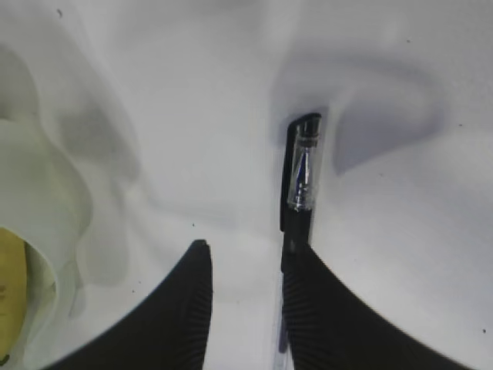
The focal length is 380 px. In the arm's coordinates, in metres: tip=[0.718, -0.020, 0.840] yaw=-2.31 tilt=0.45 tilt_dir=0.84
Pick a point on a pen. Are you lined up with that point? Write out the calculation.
Pen: pixel (300, 173)
Spot straight below the gripper: (283, 197)
Gap right in the image: about 0.006 m
Gap up in the image: about 0.011 m
Image right, in the arm's axes = (cos(yaw), sin(yaw)) = (cos(-2.31), sin(-2.31)) = (-0.674, -0.739)
Image up, in the arm's axes = (-sin(yaw), cos(yaw)) = (0.739, -0.674)
Move = gap right * image right + gap up * image up = 0.006 * (-0.674, -0.739) + 0.011 * (0.739, -0.674) = (0.004, -0.012) m
Target = tip + move = (0.718, -0.020) + (0.004, -0.012) = (0.722, -0.032) m
Length of the move = sqrt(0.004^2 + (-0.012)^2) = 0.013 m
Lined up (within 0.02 m)? 0.013 < 0.02, so yes
